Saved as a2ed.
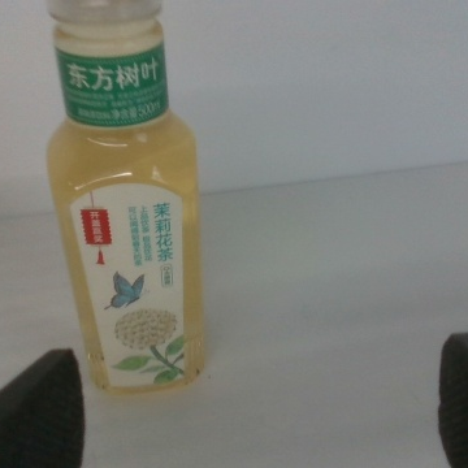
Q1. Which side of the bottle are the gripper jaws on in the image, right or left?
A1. right

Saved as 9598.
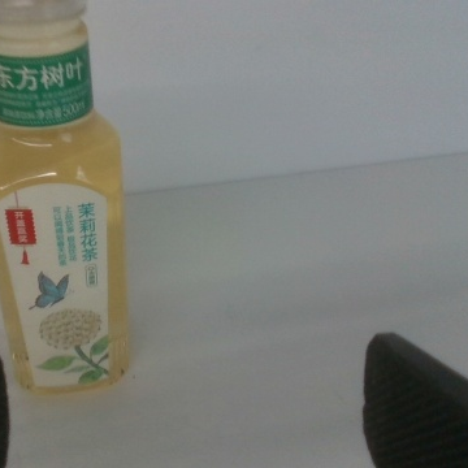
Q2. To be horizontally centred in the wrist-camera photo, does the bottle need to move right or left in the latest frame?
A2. right

